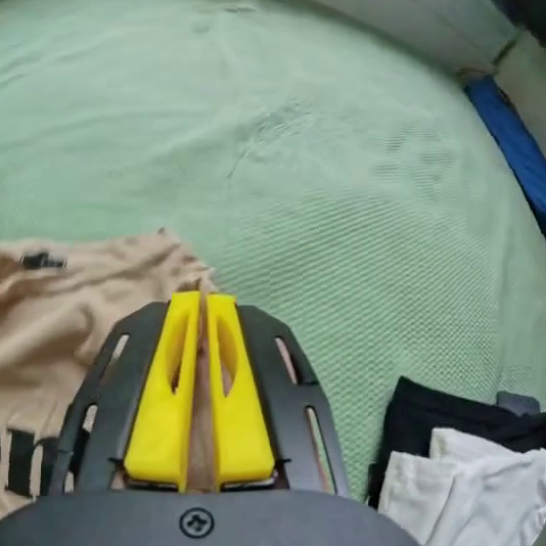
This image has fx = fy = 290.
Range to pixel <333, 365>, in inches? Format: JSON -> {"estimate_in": 10.4}
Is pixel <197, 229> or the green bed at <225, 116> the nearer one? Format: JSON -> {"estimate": "pixel <197, 229>"}
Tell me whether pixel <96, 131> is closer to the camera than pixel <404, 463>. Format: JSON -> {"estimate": false}
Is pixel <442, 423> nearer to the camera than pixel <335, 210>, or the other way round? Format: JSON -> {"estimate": "pixel <442, 423>"}
